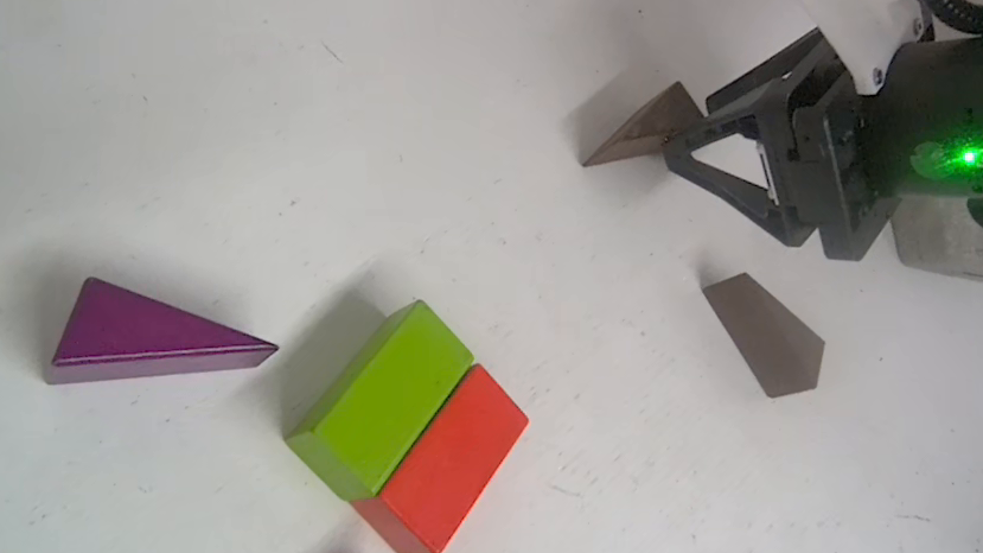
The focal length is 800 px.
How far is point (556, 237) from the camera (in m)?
0.364
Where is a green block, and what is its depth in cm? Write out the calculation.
Location: (355, 433)
Edge pixels: (321, 478), (448, 329)
Apparent size = √((448 - 321)² + (478 - 329)²) = 196 px
Real size ≈ 6.4 cm
Distance from the camera = focal length × real size / apparent size = 800 × 6.4 / 196 = 26.1 cm
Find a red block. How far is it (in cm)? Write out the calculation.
Location: (441, 478)
Edge pixels: (387, 539), (509, 399)
Apparent size = √((509 - 387)² + (539 - 399)²) = 186 px
Real size ≈ 6.2 cm
Distance from the camera = focal length × real size / apparent size = 800 × 6.2 / 186 = 26.7 cm
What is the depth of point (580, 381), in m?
0.350
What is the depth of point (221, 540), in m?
0.258
